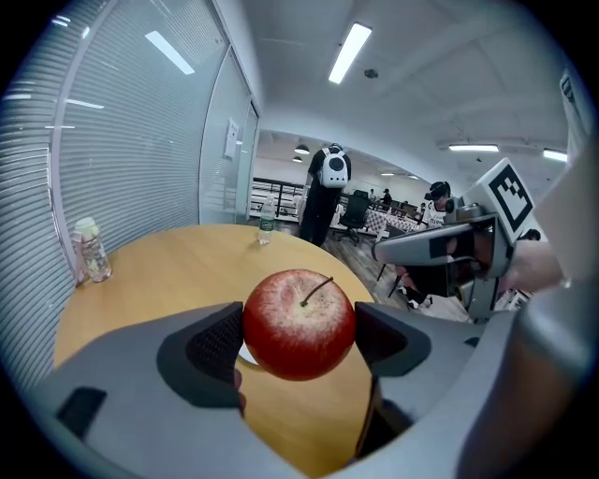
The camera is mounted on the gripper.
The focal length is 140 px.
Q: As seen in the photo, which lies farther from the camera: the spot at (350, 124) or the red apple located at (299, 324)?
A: the spot at (350, 124)
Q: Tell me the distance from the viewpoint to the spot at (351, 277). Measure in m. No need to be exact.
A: 0.51 metres
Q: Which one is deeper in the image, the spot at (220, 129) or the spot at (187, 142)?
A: the spot at (220, 129)
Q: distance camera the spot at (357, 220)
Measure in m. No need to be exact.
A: 3.04 metres
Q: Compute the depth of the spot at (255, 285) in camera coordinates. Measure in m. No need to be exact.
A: 0.39 metres
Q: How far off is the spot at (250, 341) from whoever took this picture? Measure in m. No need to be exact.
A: 0.07 metres
